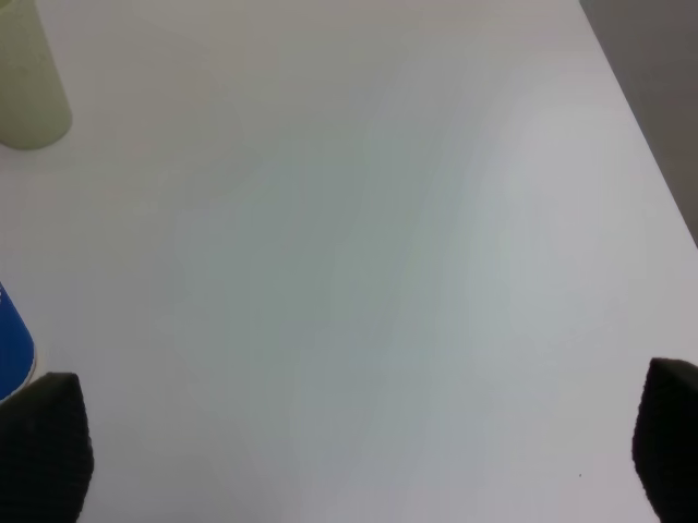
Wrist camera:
What distance separates point [271, 490] from the camera?
A: 54 cm B: 31 cm
Answer:
B: 31 cm
What distance separates point [417, 402] from the camera?
A: 16 cm B: 34 cm
Answer:
B: 34 cm
What distance separates point [250, 361] from the camera?
A: 191 cm B: 109 cm C: 35 cm D: 62 cm
Answer:
C: 35 cm
What distance separates point [118, 26] from the camera?
A: 54 cm B: 25 cm
Answer:
A: 54 cm
What distance separates point [404, 458] from the camera?
A: 32 cm B: 51 cm
Answer:
A: 32 cm
What distance separates point [527, 97] from the camera?
A: 104 cm B: 49 cm C: 222 cm D: 472 cm
Answer:
B: 49 cm
